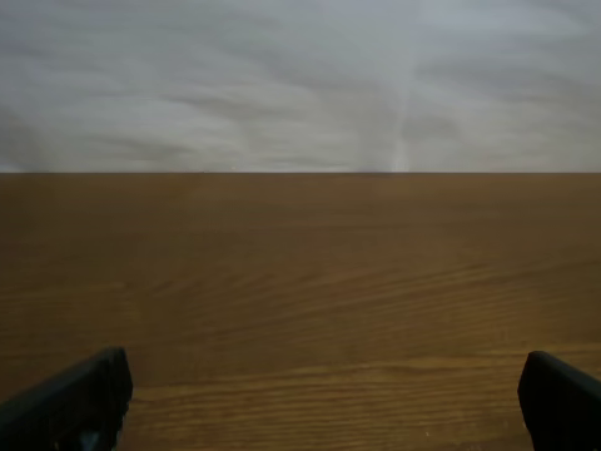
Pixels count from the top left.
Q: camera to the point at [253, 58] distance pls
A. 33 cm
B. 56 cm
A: B.
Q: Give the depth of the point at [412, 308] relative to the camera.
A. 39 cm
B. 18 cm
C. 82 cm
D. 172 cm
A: A.
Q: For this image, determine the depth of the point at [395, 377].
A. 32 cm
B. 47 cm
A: A.
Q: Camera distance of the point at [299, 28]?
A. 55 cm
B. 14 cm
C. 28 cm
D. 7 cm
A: A.
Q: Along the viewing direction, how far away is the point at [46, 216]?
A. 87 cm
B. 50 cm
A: B.
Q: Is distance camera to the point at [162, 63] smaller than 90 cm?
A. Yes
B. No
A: A.
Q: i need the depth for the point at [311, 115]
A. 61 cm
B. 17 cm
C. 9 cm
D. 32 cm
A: A.
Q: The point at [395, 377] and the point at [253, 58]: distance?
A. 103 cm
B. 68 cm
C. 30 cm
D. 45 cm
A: D.
